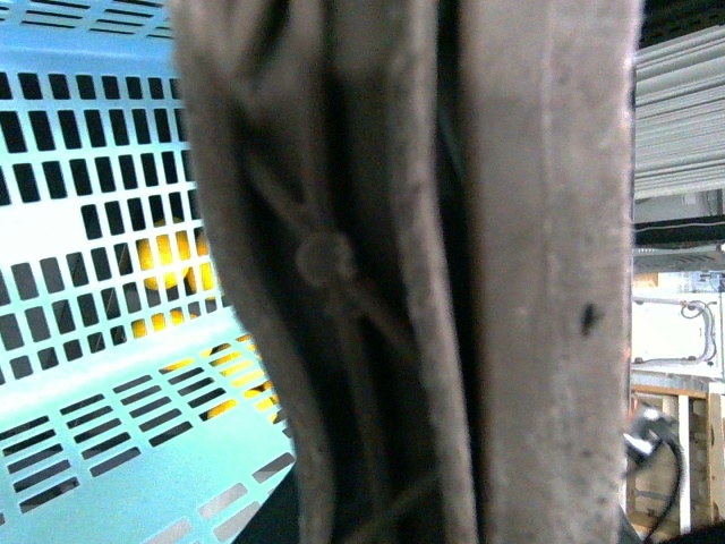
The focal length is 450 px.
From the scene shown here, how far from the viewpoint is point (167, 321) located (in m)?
0.307

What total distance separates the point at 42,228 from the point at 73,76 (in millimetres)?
85

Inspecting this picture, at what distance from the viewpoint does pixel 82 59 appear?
0.807 ft

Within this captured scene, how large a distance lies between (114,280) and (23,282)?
0.047 m

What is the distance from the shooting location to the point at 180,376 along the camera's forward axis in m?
0.309

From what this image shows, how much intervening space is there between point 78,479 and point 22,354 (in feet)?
0.275

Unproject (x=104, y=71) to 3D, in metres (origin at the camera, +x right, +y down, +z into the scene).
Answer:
(-0.146, -0.117, 0.255)

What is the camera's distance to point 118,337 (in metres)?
0.295

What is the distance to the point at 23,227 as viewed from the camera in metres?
0.244

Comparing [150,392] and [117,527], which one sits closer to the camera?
[117,527]

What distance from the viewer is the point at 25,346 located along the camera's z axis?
0.855ft

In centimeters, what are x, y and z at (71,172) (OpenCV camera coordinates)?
(-16.4, -6.0, 25.4)

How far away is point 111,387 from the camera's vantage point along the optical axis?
0.295 metres

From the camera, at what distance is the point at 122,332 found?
11.66 inches

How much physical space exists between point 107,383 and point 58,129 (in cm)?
15.8

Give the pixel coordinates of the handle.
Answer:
(544, 226)
